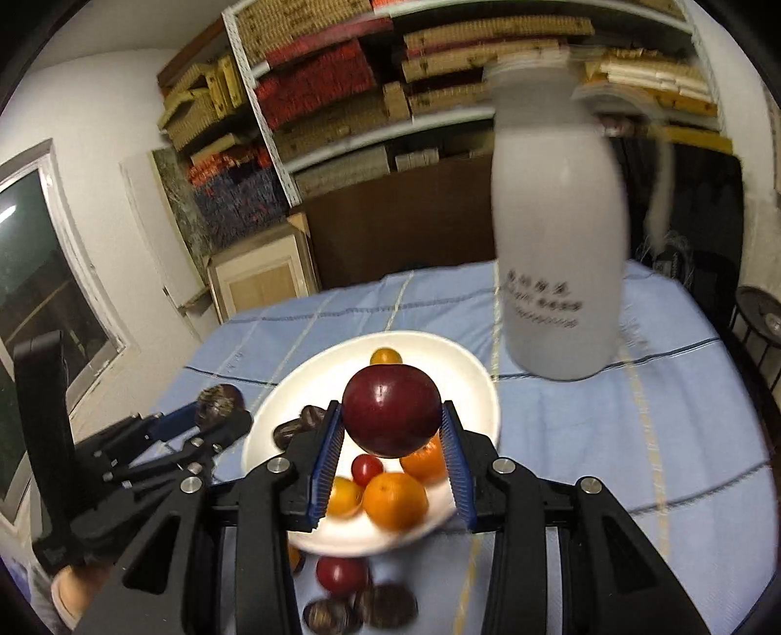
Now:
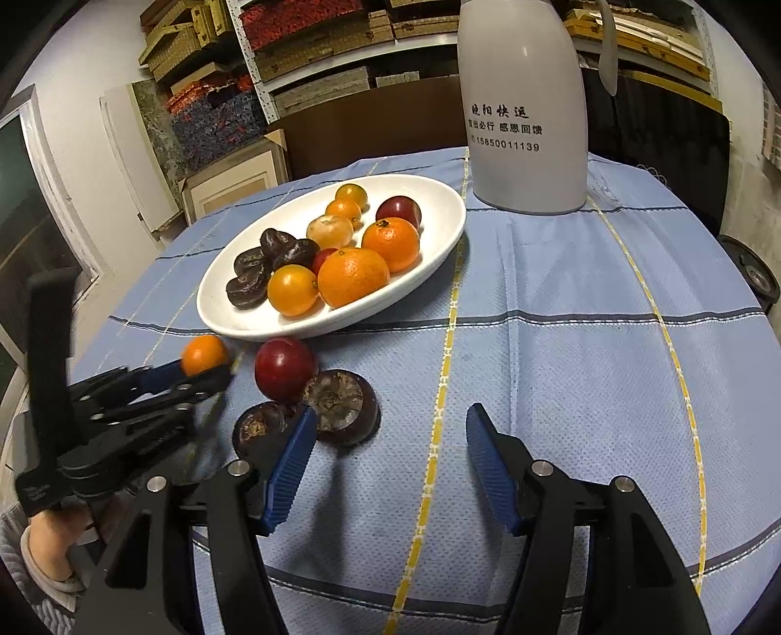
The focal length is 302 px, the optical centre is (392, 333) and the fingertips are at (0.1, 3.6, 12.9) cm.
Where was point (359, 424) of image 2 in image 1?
[403, 621]
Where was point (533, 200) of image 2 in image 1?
[564, 368]
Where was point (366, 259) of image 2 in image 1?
[404, 491]
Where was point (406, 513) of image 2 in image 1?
out of view
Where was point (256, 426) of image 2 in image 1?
[321, 616]
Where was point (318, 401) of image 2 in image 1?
[373, 615]
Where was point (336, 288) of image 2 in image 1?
[380, 517]
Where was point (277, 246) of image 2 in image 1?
[315, 424]
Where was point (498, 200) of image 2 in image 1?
[529, 365]
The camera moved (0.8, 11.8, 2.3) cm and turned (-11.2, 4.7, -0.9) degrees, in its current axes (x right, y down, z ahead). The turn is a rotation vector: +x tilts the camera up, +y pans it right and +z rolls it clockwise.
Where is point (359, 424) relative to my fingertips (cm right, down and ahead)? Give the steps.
Same point in image 1: (403, 621)
Lens distortion: too large to triangulate
Estimated depth ≈ 14.0 cm
Right of the camera ≈ -1.6 cm
Down from the camera ≈ 4.4 cm
From the fingertips = (right, down, depth) − fingertips = (-1.6, 4.4, 14.0) − (0.1, 3.6, 12.9) = (-1.7, 0.8, 1.1) cm
Would closing now pinch that exact spot? maybe
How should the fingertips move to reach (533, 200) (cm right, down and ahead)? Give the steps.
Same point in image 1: (564, 368)
Lens distortion: too large to triangulate
Estimated depth ≈ 25.6 cm
Right of the camera ≈ 14.1 cm
Down from the camera ≈ -13.3 cm
From the fingertips = (right, down, depth) − fingertips = (14.1, -13.3, 25.6) − (0.1, 3.6, 12.9) = (14.0, -16.9, 12.7) cm
Would closing now pinch that exact spot? no
